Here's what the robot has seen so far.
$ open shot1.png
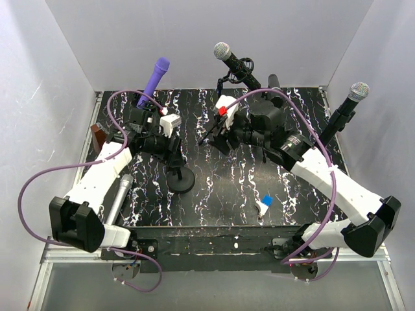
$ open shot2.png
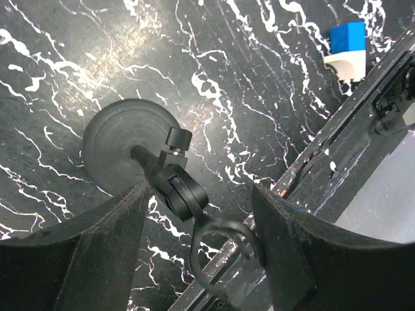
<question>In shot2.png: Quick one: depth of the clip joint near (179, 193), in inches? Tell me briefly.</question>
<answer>The depth is 5.1 inches.</answer>
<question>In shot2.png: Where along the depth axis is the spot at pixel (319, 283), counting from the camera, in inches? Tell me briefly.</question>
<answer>The depth is 2.6 inches.</answer>
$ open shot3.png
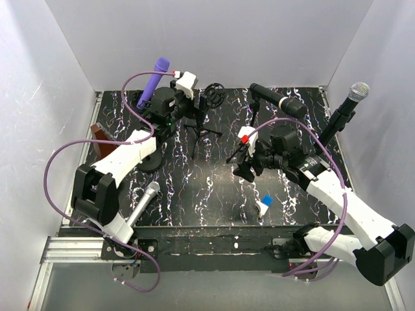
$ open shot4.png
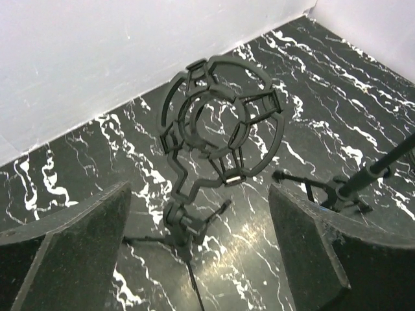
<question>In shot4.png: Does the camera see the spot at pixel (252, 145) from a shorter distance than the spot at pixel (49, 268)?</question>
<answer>No</answer>
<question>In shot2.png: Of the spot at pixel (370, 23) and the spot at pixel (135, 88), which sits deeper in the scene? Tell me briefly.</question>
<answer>The spot at pixel (370, 23) is farther.</answer>
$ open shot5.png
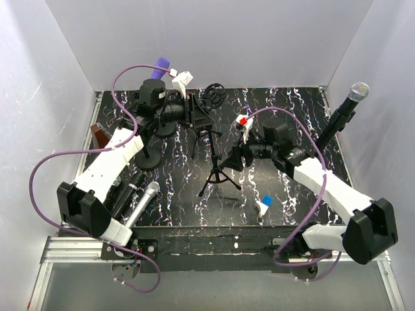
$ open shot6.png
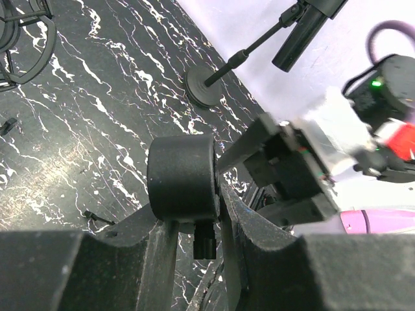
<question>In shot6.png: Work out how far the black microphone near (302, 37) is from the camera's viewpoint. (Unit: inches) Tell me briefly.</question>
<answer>15.7 inches or so.</answer>
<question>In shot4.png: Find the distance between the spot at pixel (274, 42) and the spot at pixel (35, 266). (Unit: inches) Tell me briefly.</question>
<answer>About 26.5 inches.</answer>
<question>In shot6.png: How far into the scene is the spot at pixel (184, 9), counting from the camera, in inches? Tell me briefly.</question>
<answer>Around 26.4 inches.</answer>
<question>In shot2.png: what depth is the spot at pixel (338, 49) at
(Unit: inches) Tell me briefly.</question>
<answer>Looks like 14.7 inches.</answer>
